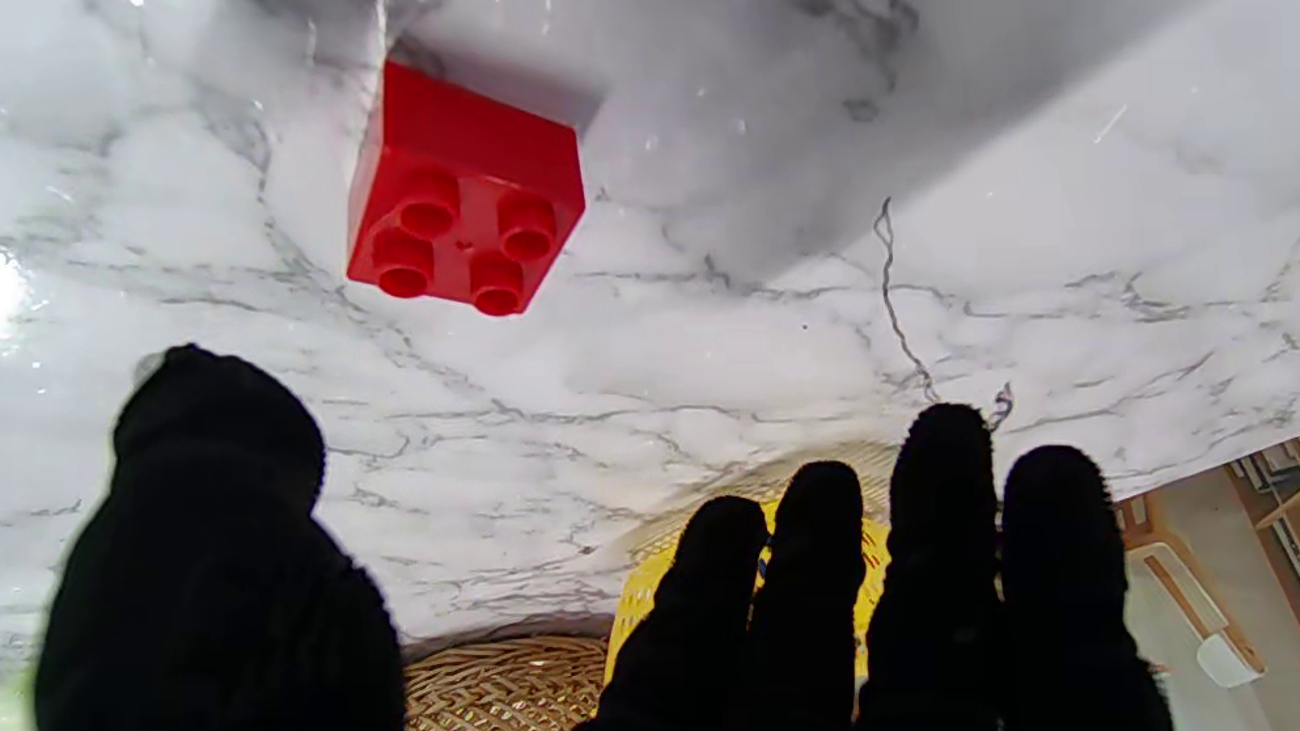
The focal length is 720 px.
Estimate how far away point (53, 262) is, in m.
0.13
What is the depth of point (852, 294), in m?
0.20
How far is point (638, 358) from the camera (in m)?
0.20
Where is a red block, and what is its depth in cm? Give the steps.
Pixel: (468, 193)
Edge pixels: (439, 296), (494, 101)
Apparent span = sqrt((494 - 439)^2 + (296 - 101)^2) = 203 px
Actual span ≈ 3.4 cm
Depth = focal length * actual span / apparent span = 720 * 3.4 / 203 = 12.1 cm
